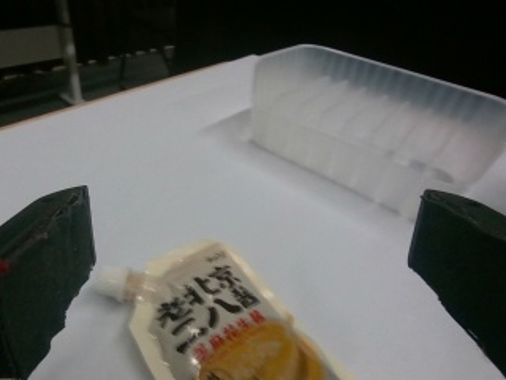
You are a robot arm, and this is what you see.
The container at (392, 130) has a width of 22.2 cm.
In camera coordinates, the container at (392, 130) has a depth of 31.8 cm.
